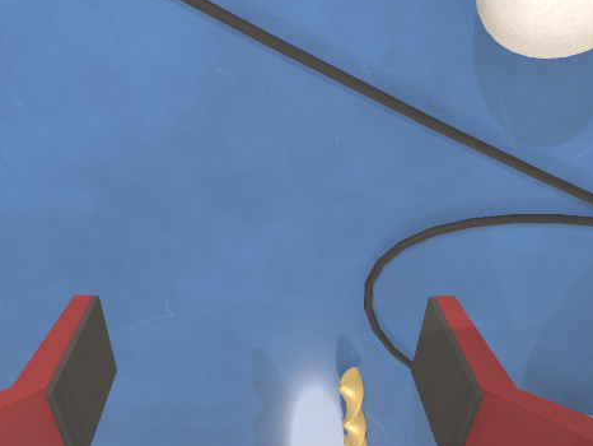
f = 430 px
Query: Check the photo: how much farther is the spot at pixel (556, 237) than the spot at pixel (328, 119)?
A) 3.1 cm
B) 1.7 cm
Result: A
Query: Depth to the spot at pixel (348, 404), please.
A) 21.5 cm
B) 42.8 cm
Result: A
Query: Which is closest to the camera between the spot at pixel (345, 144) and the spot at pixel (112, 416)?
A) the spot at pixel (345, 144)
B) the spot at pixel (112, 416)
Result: A
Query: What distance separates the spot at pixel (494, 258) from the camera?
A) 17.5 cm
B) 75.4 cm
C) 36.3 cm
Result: A
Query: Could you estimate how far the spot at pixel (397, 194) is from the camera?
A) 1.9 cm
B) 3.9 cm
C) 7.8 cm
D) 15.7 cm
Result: D
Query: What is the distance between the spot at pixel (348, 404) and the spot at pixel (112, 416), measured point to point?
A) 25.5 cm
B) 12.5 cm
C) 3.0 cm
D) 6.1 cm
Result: B
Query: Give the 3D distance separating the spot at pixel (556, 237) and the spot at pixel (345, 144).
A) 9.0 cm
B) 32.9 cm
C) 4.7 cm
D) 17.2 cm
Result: A
